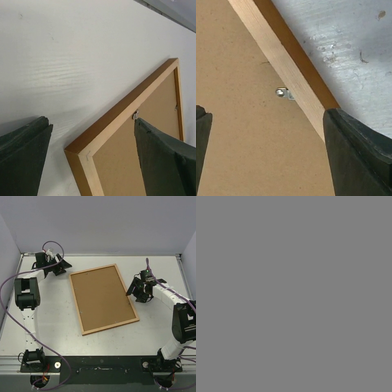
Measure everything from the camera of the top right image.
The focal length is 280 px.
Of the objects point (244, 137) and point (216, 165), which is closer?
point (244, 137)

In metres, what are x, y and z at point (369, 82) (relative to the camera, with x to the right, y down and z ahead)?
(0.048, -0.010, 0.185)

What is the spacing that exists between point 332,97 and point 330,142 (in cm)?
6.1

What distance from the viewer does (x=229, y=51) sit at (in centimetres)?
20.4

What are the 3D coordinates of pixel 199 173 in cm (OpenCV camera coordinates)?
(-4.4, 3.5, 13.2)

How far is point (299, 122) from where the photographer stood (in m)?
0.218

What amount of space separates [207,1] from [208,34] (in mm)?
25

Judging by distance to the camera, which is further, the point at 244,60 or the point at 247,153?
the point at 247,153

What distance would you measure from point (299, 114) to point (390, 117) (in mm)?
63

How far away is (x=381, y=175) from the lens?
7.9cm

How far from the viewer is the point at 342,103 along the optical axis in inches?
7.84

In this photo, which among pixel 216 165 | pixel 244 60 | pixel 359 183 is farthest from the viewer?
pixel 216 165

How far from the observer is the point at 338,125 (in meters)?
0.122

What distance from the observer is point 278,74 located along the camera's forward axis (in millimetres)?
185

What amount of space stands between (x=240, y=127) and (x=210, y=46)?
7.3 centimetres

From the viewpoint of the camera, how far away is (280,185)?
0.260 metres

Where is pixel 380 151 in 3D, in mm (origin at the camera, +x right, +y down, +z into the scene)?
(26, 16, 88)

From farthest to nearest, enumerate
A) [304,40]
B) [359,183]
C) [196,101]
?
[196,101] → [304,40] → [359,183]

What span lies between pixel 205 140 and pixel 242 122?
0.093m

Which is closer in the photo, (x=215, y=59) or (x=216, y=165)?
(x=215, y=59)

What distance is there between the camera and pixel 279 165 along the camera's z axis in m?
0.247

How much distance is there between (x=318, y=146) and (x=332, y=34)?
90 millimetres

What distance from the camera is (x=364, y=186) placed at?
0.092m
